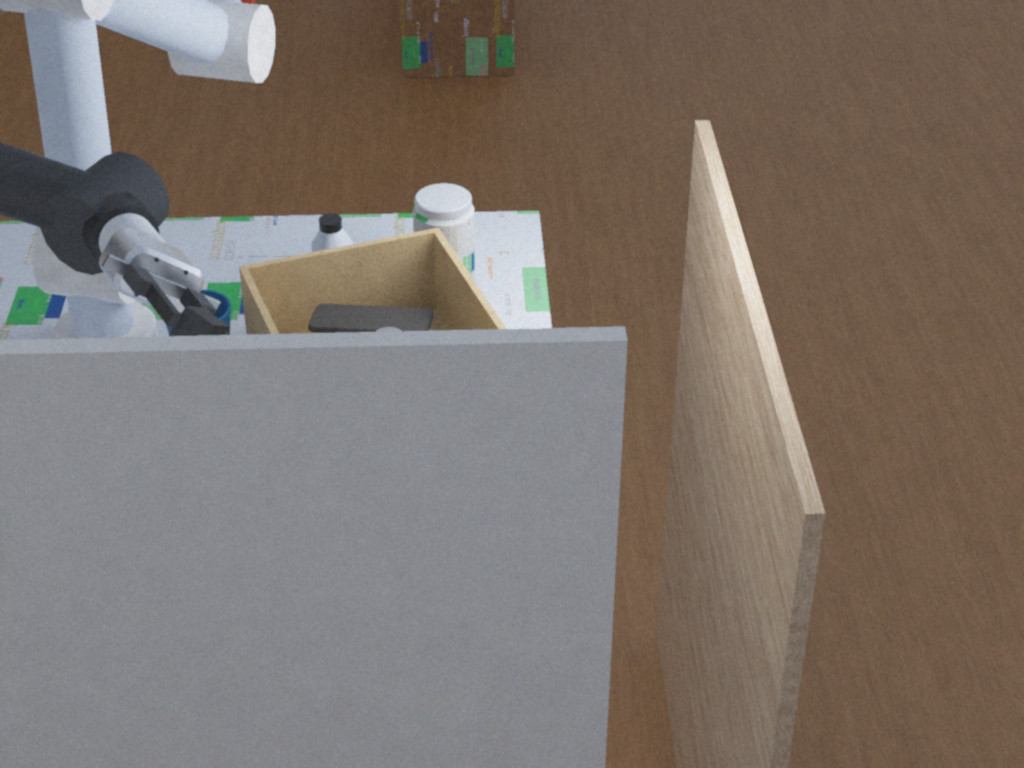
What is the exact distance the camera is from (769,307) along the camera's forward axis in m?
3.808

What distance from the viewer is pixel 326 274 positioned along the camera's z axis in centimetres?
211.9

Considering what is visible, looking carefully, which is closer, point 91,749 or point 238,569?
point 238,569

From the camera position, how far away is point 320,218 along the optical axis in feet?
7.123

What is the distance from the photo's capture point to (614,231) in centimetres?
407.4

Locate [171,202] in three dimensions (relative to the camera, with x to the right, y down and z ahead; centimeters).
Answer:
(-84.5, -45.1, 418.1)

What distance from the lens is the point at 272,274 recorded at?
2090mm

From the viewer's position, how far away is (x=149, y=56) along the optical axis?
485.5 centimetres

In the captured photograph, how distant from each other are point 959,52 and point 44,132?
3.534 meters

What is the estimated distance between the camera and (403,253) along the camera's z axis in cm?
214.3

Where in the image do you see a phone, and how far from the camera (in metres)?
[368,318], 2.075 metres

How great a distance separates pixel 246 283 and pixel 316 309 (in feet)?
0.319

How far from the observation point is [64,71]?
1.893m

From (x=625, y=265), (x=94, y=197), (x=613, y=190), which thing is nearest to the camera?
(x=94, y=197)

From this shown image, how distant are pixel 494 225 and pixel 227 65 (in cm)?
46.2

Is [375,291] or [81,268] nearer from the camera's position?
[81,268]

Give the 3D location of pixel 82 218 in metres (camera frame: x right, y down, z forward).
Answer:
(-0.437, -0.168, 1.713)

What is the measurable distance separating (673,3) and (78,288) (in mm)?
3457
